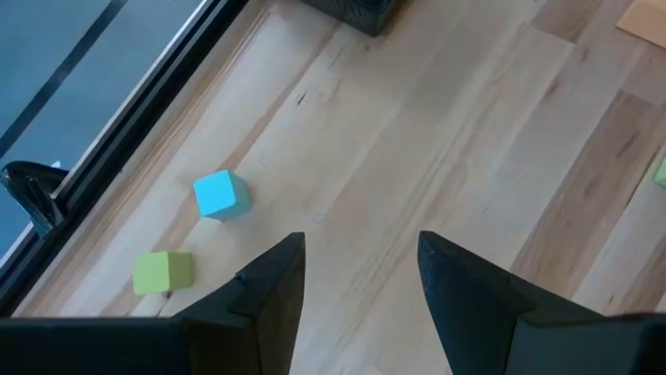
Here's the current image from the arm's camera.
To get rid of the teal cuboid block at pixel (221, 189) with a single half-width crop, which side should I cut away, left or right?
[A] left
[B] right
[A]
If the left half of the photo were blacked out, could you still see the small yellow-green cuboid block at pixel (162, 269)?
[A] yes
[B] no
[B]
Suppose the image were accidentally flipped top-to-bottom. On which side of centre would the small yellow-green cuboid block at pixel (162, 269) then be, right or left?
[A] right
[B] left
[B]
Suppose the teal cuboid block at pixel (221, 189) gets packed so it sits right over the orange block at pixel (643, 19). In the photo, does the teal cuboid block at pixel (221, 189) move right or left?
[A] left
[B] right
[B]
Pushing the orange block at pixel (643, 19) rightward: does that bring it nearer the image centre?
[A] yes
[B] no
[B]
